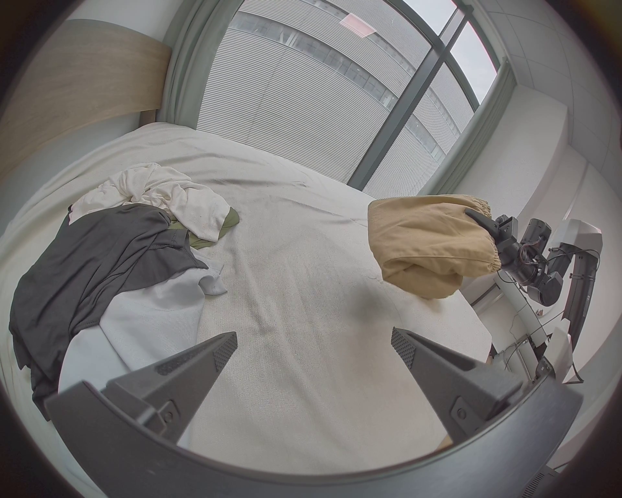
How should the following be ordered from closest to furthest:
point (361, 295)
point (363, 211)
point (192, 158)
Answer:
point (361, 295) < point (192, 158) < point (363, 211)

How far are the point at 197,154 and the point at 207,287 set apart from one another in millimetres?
583

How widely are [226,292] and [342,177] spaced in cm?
144.5

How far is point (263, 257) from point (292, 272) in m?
0.066

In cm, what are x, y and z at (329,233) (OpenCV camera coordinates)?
(6.0, -5.0, 52.6)

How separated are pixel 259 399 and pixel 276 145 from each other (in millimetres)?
1330

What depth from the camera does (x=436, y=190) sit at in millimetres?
1480

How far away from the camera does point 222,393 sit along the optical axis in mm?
143

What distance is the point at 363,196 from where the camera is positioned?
1.272 metres

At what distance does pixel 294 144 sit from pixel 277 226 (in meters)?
0.993

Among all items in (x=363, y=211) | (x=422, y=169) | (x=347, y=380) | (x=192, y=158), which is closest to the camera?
(x=347, y=380)

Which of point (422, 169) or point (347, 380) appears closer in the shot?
point (347, 380)

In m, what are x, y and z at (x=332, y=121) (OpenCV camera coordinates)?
(0.168, -0.961, 1.067)

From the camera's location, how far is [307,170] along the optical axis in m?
1.063

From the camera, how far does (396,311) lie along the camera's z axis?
395mm

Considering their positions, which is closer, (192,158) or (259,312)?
(259,312)

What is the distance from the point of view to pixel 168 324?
151mm

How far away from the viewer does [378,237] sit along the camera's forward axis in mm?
275

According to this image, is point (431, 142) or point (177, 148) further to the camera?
point (431, 142)

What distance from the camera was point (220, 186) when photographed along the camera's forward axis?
43.3cm

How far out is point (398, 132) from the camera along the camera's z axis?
1096 millimetres

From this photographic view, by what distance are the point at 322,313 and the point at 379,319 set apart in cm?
15.0

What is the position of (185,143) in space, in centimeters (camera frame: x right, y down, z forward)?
(-55.0, -46.4, 55.3)
